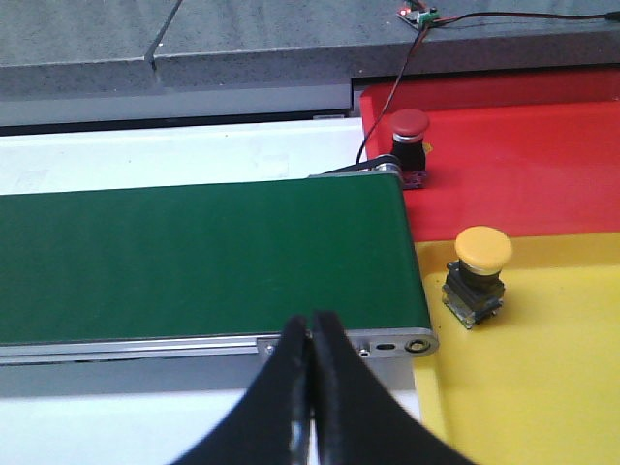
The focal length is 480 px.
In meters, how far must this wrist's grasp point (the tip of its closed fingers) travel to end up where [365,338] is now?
0.188

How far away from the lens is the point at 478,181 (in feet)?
1.598

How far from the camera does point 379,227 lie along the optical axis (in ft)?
1.181

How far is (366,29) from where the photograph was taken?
542mm

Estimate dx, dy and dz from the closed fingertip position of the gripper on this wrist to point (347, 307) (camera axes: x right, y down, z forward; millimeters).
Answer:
(23, 25, 195)

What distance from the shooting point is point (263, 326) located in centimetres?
30.7

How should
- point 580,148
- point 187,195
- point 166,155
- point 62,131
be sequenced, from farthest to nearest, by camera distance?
point 62,131 → point 166,155 → point 580,148 → point 187,195

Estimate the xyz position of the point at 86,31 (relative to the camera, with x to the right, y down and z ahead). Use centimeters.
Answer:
(-27.0, -23.3, 59.0)

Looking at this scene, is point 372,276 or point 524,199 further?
point 524,199

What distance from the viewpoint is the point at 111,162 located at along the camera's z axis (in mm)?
562

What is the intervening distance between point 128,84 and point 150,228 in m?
0.254

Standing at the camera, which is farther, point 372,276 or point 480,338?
point 480,338

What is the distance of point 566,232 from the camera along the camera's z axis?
1.278ft

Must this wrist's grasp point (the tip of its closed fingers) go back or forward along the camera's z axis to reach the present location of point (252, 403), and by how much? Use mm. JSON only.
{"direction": "back", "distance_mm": 41}

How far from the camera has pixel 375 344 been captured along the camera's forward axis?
0.301 m

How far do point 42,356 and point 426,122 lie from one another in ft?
1.165

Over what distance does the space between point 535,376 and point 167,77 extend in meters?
0.470

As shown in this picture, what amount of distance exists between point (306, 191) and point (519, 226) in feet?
0.663

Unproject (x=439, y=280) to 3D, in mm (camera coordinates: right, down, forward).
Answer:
(112, 50, 403)

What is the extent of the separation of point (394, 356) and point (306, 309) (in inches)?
2.51

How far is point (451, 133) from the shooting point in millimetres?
548

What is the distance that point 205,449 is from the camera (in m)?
0.064

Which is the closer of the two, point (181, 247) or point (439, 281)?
point (181, 247)

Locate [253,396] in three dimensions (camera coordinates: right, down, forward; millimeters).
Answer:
(-9, 29, 78)

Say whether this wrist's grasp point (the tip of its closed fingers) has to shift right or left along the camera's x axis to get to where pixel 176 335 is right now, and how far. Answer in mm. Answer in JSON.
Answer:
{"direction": "left", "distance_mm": 86}

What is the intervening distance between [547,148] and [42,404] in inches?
20.69

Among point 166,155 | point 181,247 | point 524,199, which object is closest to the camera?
point 181,247
